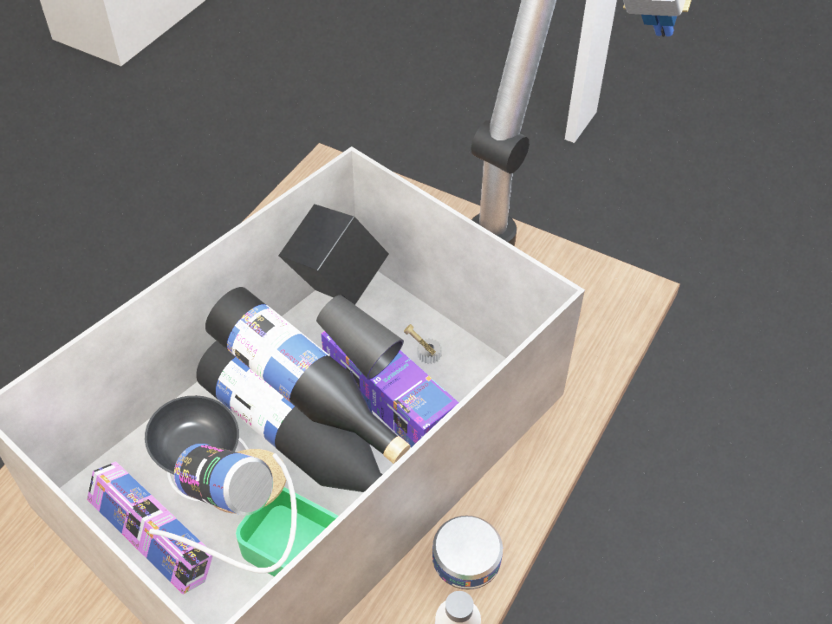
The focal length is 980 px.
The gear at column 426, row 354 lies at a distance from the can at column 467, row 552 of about 1.0 feet.
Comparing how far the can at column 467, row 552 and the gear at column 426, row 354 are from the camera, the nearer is the can.
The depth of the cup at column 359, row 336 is 4.1 feet.
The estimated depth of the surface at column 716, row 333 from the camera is 7.8 feet.
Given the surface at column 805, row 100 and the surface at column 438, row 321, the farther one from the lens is the surface at column 805, row 100.
